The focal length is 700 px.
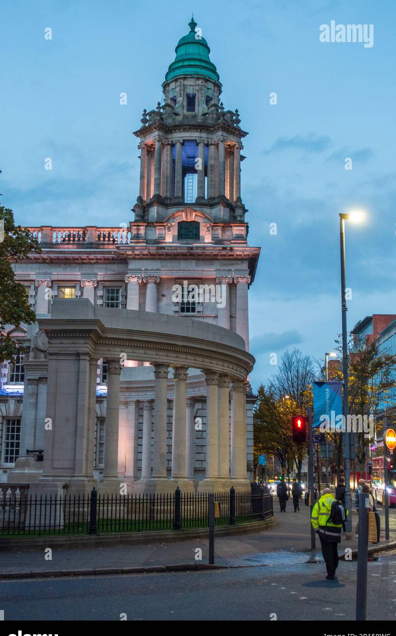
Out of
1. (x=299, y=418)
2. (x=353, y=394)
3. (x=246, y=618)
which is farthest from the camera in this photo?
(x=353, y=394)

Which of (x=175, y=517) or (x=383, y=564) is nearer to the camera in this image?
(x=383, y=564)

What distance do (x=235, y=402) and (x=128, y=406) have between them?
23.0 ft

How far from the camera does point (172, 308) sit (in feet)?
162

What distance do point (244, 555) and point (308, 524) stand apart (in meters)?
12.1

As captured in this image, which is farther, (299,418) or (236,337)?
(236,337)

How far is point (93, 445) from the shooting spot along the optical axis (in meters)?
23.6

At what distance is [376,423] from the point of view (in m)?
50.1

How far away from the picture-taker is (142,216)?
53.1 metres

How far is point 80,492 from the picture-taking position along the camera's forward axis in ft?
70.4

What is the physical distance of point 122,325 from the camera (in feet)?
80.3

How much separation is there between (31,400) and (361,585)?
2336 centimetres

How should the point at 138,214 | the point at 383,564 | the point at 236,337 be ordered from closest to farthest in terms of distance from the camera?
the point at 383,564 < the point at 236,337 < the point at 138,214

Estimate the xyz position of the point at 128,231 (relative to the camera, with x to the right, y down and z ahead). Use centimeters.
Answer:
(-518, -642, 5219)

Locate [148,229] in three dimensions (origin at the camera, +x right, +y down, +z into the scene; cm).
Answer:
(-360, -643, 5138)

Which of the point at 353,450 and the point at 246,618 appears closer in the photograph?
the point at 246,618

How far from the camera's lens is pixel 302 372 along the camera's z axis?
67.5m

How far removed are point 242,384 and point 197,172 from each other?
28067 mm

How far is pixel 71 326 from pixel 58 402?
2.46m

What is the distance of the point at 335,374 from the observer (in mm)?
50550

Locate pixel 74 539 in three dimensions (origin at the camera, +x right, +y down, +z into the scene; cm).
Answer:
(-316, 564, 1794)

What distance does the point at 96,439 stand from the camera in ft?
144

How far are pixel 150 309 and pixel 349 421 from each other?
92.5 ft
